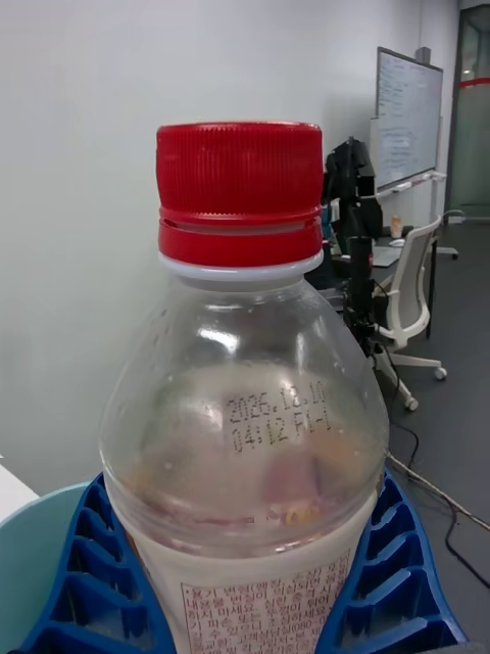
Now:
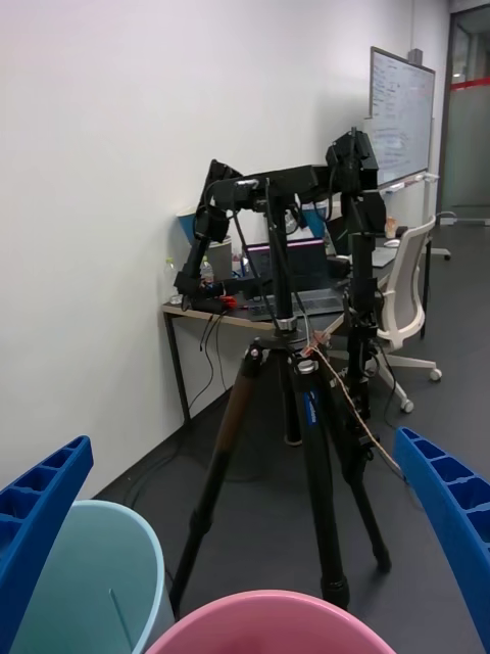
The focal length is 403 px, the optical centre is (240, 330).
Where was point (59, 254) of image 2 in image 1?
[71, 255]
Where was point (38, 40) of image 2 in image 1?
[51, 48]
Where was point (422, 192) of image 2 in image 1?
[429, 191]
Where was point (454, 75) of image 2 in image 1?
[464, 72]
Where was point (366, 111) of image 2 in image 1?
[373, 111]
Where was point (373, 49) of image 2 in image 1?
[379, 49]
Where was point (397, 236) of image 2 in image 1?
[403, 235]
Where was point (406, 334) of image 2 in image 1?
[411, 333]
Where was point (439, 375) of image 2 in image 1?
[444, 374]
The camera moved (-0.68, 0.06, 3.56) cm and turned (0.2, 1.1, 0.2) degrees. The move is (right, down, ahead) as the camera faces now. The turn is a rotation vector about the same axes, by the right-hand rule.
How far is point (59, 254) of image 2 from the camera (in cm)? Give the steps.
In image 1: (71, 255)
Lens distortion: small
Without the rotation = (71, 255) rotated by (-0.2, -1.1, -0.2) degrees = (62, 256)
Shift in x = 62 - 59 = 3 px, too small to triangulate
Estimated depth ~ 141.8 cm
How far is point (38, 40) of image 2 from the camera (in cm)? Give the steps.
In image 1: (51, 48)
Lens distortion: too large to triangulate
Estimated depth ~ 125.0 cm
